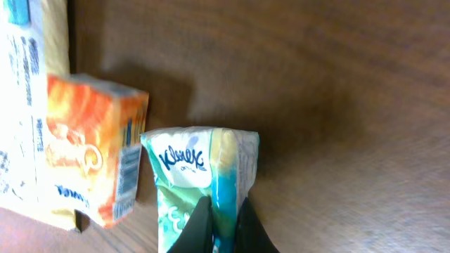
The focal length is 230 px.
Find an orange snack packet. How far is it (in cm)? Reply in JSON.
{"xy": [94, 126], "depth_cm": 11.1}
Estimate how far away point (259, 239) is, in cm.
6.1
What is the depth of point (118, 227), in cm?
16.1
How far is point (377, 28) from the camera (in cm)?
8.3
